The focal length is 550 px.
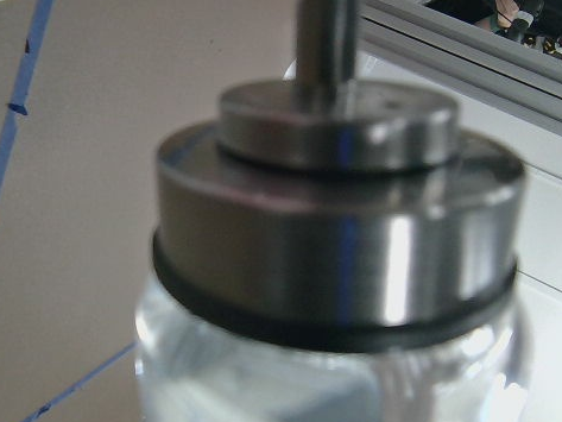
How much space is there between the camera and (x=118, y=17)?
0.297 meters

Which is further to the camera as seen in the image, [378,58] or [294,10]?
[378,58]

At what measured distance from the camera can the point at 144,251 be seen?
491mm

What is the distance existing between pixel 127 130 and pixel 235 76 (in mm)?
159

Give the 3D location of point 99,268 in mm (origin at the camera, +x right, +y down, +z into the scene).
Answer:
(-142, 44, 422)

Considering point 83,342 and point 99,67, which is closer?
point 99,67

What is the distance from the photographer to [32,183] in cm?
29.6

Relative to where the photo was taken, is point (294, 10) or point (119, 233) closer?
point (119, 233)

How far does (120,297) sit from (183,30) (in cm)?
24.6

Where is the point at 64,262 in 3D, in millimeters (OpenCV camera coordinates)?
(-147, 35, 368)

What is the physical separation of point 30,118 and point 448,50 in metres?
0.415

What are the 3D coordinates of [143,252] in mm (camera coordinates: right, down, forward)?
(-124, 37, 489)

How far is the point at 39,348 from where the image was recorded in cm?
39.3

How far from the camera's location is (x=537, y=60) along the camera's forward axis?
526mm

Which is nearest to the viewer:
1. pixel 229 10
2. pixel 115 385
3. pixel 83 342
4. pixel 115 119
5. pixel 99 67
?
pixel 99 67

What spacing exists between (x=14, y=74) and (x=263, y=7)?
27.9cm

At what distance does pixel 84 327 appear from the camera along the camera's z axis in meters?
0.447

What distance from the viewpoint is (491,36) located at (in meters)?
0.533

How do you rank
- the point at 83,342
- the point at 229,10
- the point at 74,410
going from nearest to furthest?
the point at 229,10, the point at 83,342, the point at 74,410

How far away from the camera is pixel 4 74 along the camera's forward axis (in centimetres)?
24.0

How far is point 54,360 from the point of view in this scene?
425 mm

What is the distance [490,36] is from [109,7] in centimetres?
38.5

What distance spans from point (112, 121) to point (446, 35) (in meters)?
0.355
